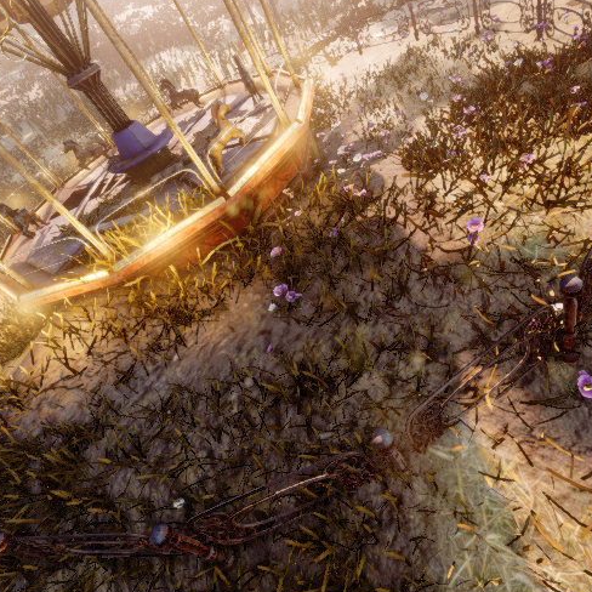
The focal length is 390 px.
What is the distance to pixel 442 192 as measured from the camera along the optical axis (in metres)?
5.12

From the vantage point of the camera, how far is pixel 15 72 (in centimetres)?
3071

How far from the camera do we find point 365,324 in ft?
14.4

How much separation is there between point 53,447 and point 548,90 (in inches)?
368

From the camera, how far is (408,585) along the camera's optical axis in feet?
10.2

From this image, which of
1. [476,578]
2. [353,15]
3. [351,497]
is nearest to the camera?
[476,578]

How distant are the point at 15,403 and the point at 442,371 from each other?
5.42 m

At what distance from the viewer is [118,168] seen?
812cm

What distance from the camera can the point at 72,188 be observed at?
1071cm

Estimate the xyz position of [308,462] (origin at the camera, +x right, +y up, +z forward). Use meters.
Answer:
(0.13, -1.61, 3.88)

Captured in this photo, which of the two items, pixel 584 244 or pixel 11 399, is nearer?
pixel 584 244

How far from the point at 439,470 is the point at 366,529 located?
2.54 feet

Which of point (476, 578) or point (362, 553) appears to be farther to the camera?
point (362, 553)

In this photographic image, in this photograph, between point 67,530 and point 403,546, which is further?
point 67,530

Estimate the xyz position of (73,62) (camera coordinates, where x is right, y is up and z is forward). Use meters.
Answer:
(-4.19, 4.42, 7.26)

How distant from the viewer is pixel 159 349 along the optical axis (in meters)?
5.69

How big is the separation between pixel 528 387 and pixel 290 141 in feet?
16.7

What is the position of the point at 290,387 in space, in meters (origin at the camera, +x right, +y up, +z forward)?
(-0.05, -0.99, 4.31)

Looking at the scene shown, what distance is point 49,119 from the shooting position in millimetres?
20538

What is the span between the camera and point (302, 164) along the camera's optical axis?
305 inches

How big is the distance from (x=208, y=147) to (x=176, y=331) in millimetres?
3132

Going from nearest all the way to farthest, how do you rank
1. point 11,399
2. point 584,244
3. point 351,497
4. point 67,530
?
point 351,497
point 584,244
point 67,530
point 11,399

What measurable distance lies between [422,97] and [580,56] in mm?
2989
